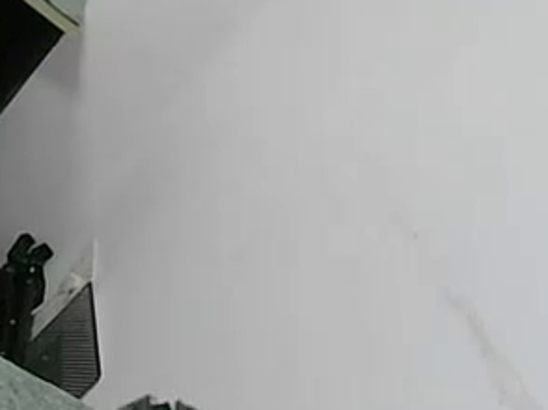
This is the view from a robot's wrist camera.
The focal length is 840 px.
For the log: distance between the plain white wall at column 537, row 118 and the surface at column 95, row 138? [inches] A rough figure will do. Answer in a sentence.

As the crow flies, the plain white wall at column 537, row 118 to the surface at column 95, row 138 is 46 inches.

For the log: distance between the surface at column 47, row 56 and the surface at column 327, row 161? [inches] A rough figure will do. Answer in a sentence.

As the crow flies, the surface at column 47, row 56 to the surface at column 327, row 161 is 34 inches.

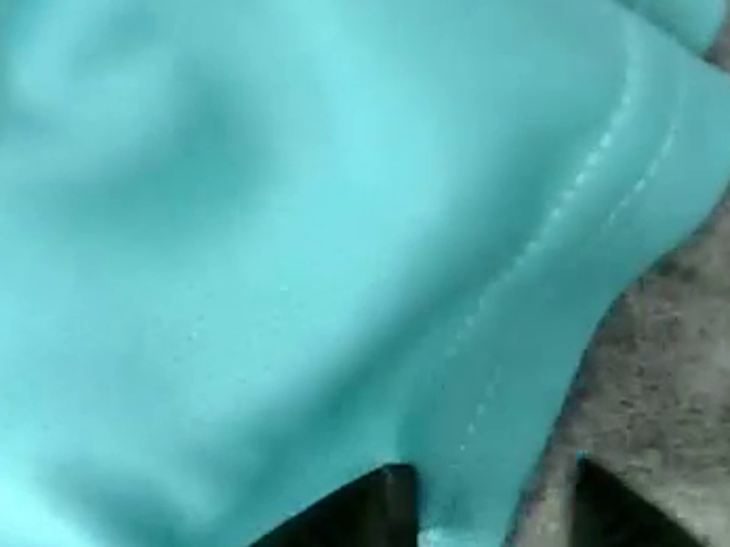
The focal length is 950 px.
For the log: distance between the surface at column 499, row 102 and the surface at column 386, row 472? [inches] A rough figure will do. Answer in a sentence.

As the crow flies, the surface at column 499, row 102 to the surface at column 386, row 472 is 2 inches.

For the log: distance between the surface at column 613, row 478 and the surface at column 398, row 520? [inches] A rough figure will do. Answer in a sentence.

As the crow flies, the surface at column 613, row 478 to the surface at column 398, row 520 is 1 inch.

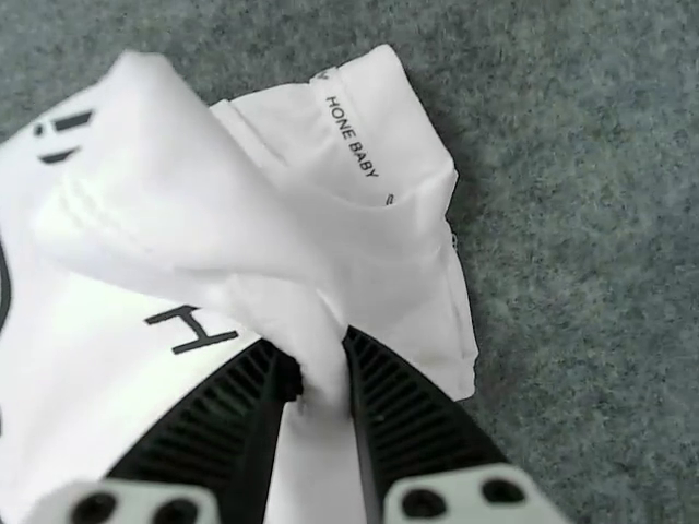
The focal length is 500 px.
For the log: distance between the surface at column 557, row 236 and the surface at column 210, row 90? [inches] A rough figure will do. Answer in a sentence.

As the crow flies, the surface at column 557, row 236 to the surface at column 210, row 90 is 6 inches.

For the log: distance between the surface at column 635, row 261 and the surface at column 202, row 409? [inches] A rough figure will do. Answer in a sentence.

As the crow flies, the surface at column 635, row 261 to the surface at column 202, row 409 is 7 inches.

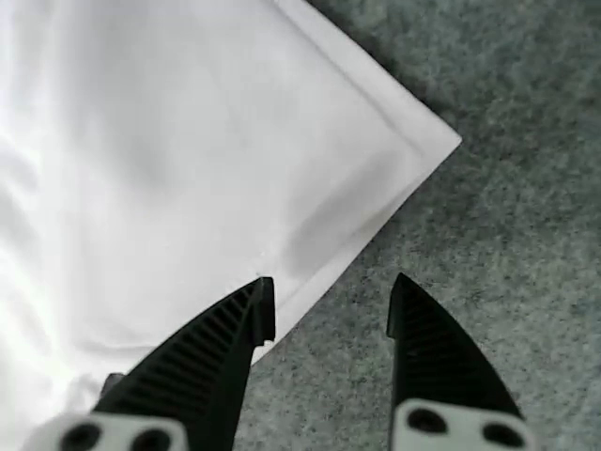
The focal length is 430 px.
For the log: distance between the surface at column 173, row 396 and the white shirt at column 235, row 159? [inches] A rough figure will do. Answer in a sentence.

As the crow flies, the surface at column 173, row 396 to the white shirt at column 235, row 159 is 3 inches.

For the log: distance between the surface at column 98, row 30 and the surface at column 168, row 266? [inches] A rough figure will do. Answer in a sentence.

As the crow flies, the surface at column 98, row 30 to the surface at column 168, row 266 is 3 inches.

